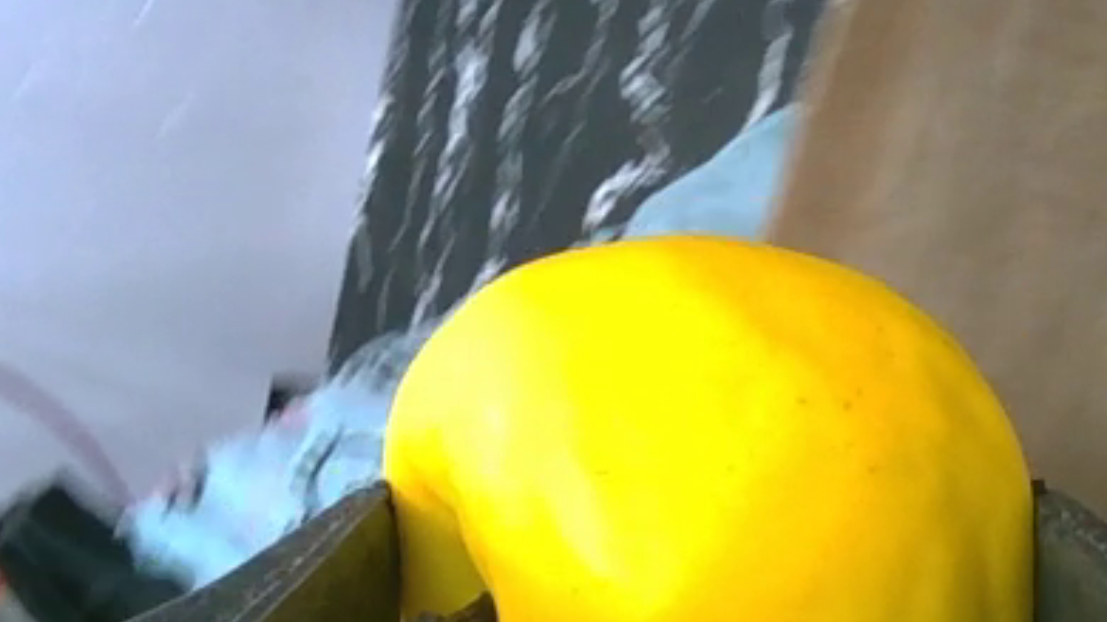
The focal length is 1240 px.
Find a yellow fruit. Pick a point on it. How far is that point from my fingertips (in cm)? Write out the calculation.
Where the fingertips would meet: pixel (713, 509), depth ≈ 14.9 cm
Yellow fruit: pixel (705, 464), depth ≈ 11.6 cm
Forward = object depth − fingertip depth = 11.6 − 14.9 = -3.3 cm
Right of the fingertips ≈ 0.0 cm
Down from the fingertips ≈ -0.8 cm
Straight-line distance = √(forward² + right² + down²) = √((-3.3)² + 0.0² + (-0.8)²) = 3.4 cm
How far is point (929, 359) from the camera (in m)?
0.130
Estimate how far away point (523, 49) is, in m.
0.743
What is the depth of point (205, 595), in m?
0.104
